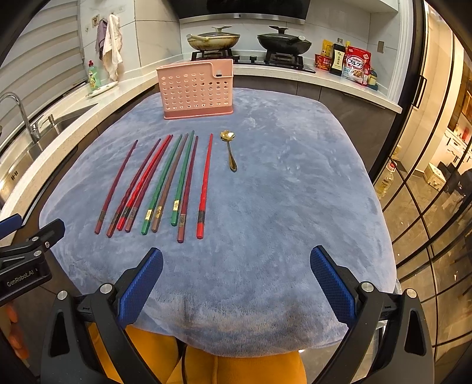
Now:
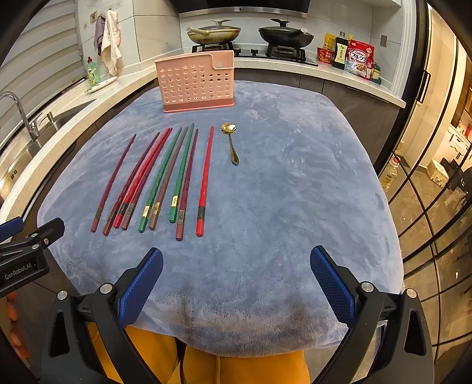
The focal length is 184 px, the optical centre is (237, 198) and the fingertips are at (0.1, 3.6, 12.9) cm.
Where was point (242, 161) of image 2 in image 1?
[240, 167]
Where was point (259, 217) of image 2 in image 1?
[255, 220]
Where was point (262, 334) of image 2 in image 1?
[259, 333]
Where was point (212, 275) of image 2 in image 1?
[212, 275]
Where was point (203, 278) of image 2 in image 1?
[203, 277]
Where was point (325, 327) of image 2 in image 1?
[320, 325]
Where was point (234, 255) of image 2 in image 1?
[232, 256]
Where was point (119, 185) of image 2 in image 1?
[122, 189]
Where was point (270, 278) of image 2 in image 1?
[266, 277]
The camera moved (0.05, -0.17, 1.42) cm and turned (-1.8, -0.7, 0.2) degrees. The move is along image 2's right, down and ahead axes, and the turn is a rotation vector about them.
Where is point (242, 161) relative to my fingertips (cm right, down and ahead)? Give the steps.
In image 1: (240, 167)
Lens distortion: small
Corrected for the turn = (240, 167) rotated by (1.8, 0.7, -0.2) degrees = (242, 161)
Disparity in x = 242 - 242 = 0 px, too small to triangulate
Depth ~ 29.0 cm
Right of the camera ~ 0.8 cm
Down from the camera ~ -6.0 cm
From the fingertips = (right, down, depth) - fingertips = (0.8, -6.0, 29.0) - (0.1, 3.6, 12.9) = (0.7, -9.6, 16.1) cm
Would the fingertips close on that exact spot? no
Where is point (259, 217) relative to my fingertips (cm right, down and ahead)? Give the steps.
In image 1: (255, 220)
Lens distortion: small
Corrected for the turn = (255, 220) rotated by (1.8, 0.7, -0.2) degrees = (257, 214)
Disparity in y = 214 - 217 = -3 px, too small to triangulate
Depth ~ 22.6 cm
Right of the camera = (x - centre x) * depth / focal length = (259 - 237) * 22.6 / 184 = 2.7 cm
Down from the camera = (y - centre y) * depth / focal length = (217 - 198) * 22.6 / 184 = 2.3 cm
From the fingertips = (right, down, depth) - fingertips = (2.7, 2.3, 22.6) - (0.1, 3.6, 12.9) = (2.6, -1.3, 9.7) cm
Would the fingertips close on that exact spot? no
